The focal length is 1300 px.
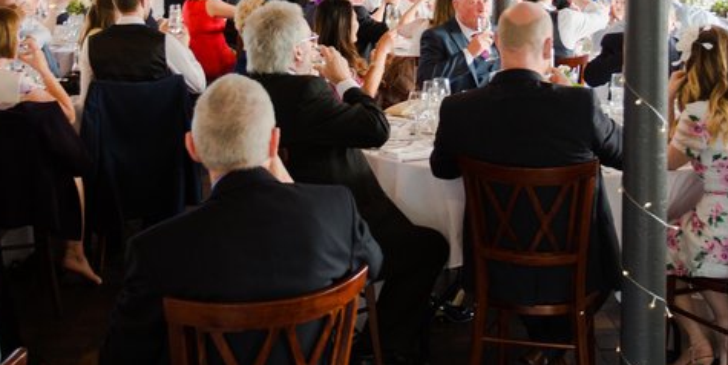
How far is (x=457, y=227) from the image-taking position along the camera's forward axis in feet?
16.4

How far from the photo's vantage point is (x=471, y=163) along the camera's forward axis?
4.33 meters

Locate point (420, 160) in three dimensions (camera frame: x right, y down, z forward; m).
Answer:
(0.23, -0.09, 5.17)

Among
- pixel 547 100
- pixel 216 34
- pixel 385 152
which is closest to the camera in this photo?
pixel 547 100

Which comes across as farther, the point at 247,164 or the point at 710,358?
the point at 710,358

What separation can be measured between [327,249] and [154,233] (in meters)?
0.40

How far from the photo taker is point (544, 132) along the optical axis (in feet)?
14.3

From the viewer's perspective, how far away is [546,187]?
4372 mm

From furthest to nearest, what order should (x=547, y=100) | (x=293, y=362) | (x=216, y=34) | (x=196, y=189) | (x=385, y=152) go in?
(x=216, y=34) → (x=196, y=189) → (x=385, y=152) → (x=547, y=100) → (x=293, y=362)

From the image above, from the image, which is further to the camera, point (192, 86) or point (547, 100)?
point (192, 86)

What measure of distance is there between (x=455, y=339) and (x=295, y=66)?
144 cm

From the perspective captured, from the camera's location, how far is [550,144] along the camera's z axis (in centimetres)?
436

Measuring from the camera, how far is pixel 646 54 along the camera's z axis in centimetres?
370

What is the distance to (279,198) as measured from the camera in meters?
2.97

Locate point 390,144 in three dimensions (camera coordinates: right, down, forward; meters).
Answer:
(0.11, -0.16, 5.48)

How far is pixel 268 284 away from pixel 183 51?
408cm

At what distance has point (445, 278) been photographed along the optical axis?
6.23 metres

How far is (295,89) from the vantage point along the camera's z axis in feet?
15.7

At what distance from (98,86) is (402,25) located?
10.2 feet

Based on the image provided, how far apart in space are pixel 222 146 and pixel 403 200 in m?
2.21

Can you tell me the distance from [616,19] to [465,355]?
4624mm

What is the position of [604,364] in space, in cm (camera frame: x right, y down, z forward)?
(96, 72, 519)

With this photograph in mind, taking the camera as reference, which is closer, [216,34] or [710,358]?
[710,358]
